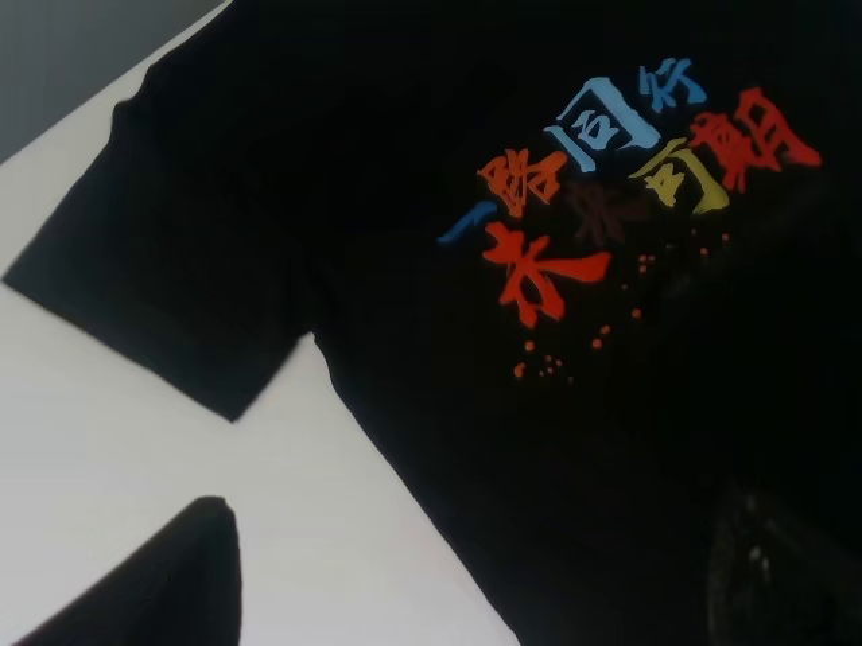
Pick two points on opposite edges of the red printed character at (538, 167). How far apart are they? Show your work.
Physical span ≈ 4.8 cm
Opposite edges: (499, 196), (560, 151)
Apparent span = √((560 − 499)² + (196 − 151)²) = 76 px
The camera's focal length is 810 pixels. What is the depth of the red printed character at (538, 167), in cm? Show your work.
Distance from the camera = focal length × physical span ÷ apparent span = 810 × 4.8 ÷ 76 = 51.2 cm
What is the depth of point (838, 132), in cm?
49.7
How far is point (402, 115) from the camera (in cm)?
52.9
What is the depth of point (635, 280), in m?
0.47
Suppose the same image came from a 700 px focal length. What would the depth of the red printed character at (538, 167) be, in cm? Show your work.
Distance from the camera = focal length × physical span ÷ apparent span = 700 × 4.8 ÷ 76 = 44.2 cm
